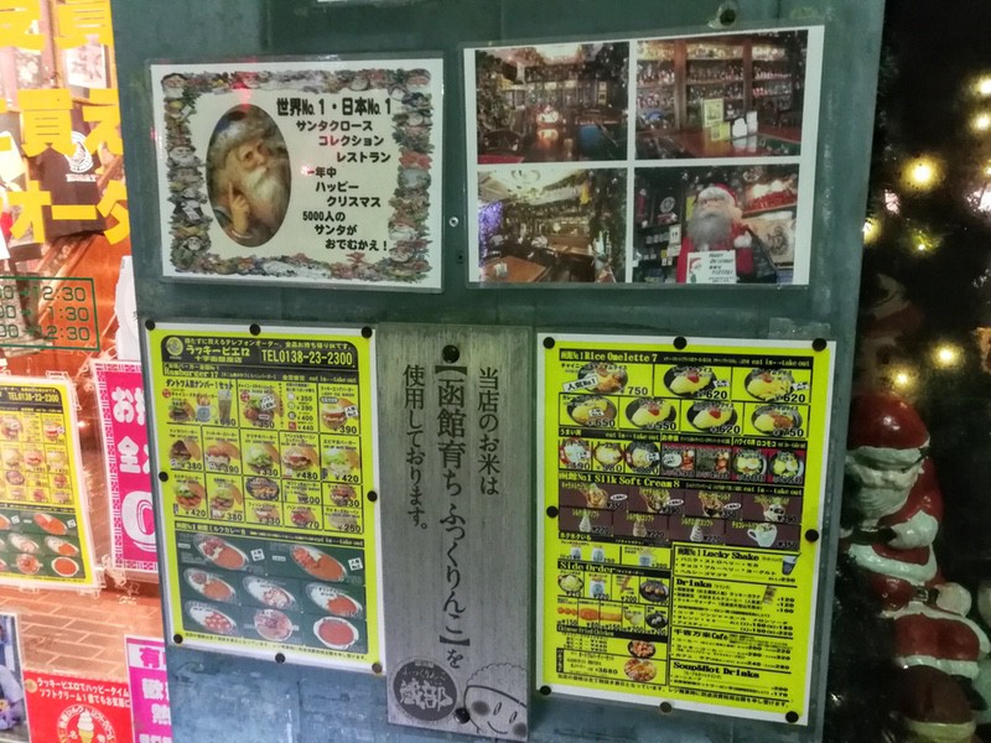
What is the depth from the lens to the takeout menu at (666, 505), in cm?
72.3
